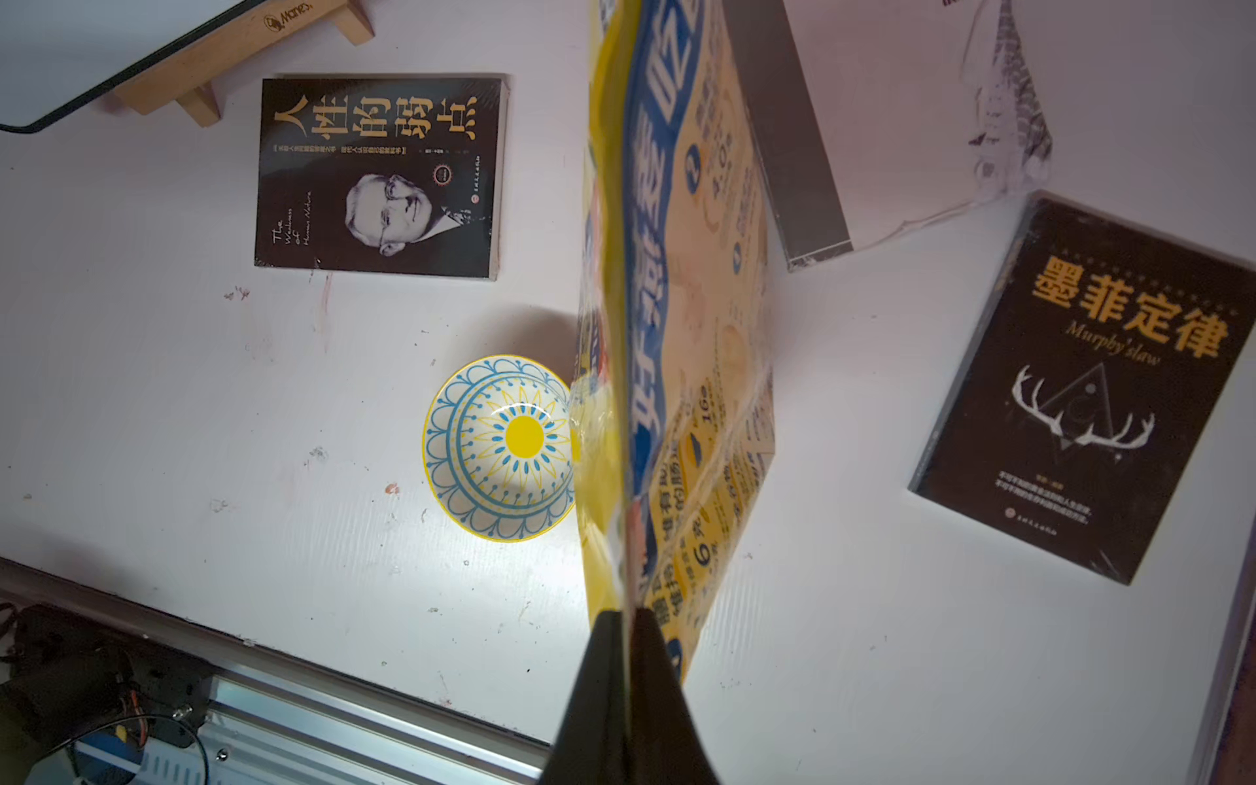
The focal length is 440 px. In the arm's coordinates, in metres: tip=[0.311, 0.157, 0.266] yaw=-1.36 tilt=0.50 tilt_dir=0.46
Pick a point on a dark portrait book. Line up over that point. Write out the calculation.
Dark portrait book: pixel (381, 151)
Going straight down, the gripper lands at: (667, 460)
Gap right in the picture ≈ -0.229 m
Gap up in the picture ≈ 0.230 m
Picture right, in the arm's axes = (cos(yaw), sin(yaw)) = (cos(-1.36), sin(-1.36)) = (0.209, -0.978)
Picture up, in the arm's axes = (-sin(yaw), cos(yaw)) = (0.978, 0.209)
Move = gap right × picture right + gap up × picture up = -0.229 × (0.209, -0.978) + 0.230 × (0.978, 0.209) = (0.177, 0.272) m
Target = tip + move = (0.311, 0.157) + (0.177, 0.272) = (0.488, 0.429) m
Length of the move = √(0.177² + 0.272²) = 0.325 m
Lined up already (within 0.02 m)? 0.325 ≥ 0.02, so no
